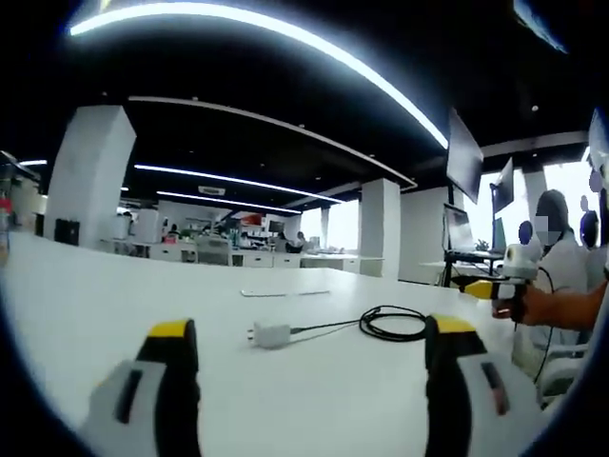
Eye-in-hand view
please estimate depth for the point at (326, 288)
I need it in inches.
28
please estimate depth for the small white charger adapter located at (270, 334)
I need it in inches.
10
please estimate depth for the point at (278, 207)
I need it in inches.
265
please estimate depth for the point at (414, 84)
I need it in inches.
67
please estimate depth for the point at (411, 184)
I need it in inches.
191
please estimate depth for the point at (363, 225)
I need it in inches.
197
